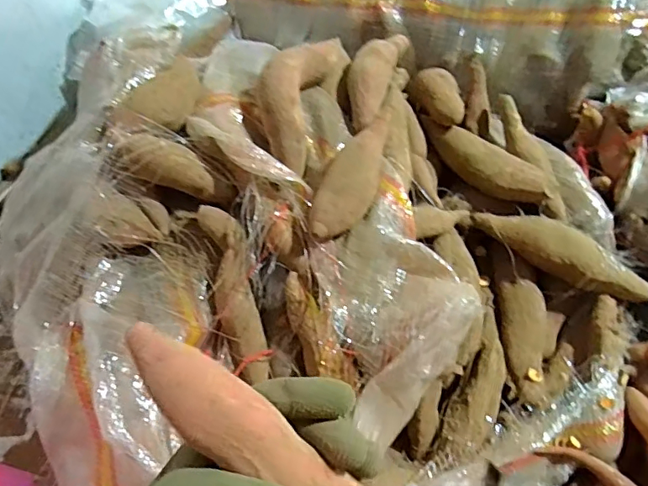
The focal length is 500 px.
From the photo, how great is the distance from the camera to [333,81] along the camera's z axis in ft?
1.89

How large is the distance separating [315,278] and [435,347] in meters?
0.13

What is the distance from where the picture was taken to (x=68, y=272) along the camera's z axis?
0.48 m

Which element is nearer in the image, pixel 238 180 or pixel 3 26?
pixel 238 180

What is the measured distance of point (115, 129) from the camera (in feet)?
1.60

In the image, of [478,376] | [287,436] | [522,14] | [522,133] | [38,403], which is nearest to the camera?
[287,436]

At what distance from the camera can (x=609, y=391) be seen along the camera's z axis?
491 millimetres

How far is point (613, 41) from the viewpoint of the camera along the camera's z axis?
62.6 cm

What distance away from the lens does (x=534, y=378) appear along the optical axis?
1.677ft

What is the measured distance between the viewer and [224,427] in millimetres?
252

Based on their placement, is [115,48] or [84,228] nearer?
[84,228]

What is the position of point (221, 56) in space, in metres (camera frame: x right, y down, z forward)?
(-0.124, -0.225, 0.605)

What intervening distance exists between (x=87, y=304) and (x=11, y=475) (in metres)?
0.16

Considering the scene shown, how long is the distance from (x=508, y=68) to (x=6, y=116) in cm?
67.6

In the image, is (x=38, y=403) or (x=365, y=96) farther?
(x=365, y=96)

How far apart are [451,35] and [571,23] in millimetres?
148

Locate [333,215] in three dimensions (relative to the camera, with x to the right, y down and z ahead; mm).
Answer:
(9, -26, 469)

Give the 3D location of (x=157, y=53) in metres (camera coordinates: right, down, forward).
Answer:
(-0.193, -0.220, 0.582)

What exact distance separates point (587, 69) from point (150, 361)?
25.56 inches

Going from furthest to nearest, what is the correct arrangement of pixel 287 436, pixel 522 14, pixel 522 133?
pixel 522 14
pixel 522 133
pixel 287 436

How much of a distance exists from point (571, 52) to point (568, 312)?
0.33 meters

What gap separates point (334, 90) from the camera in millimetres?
569

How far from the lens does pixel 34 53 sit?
0.68 meters
